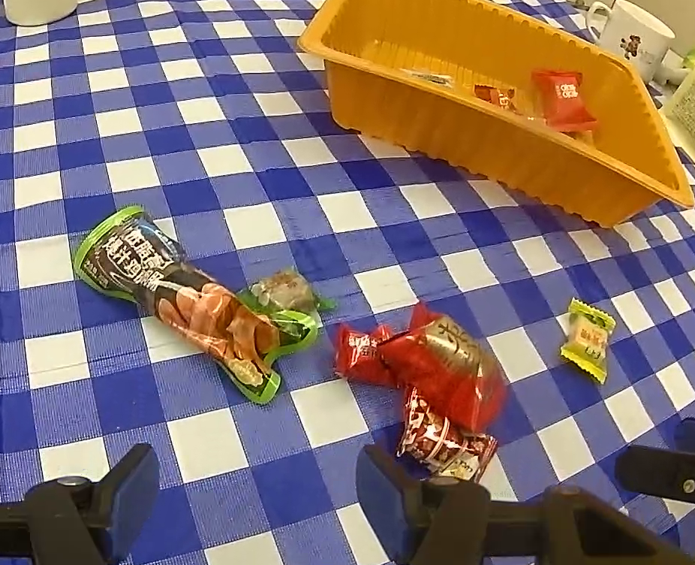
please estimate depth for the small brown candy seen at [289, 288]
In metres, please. Roughly 0.260 m
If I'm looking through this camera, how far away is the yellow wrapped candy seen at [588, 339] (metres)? Roughly 0.294 m
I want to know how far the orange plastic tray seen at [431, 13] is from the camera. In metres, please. Roughly 0.458 m
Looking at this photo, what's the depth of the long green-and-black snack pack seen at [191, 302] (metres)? Roughly 0.232 m
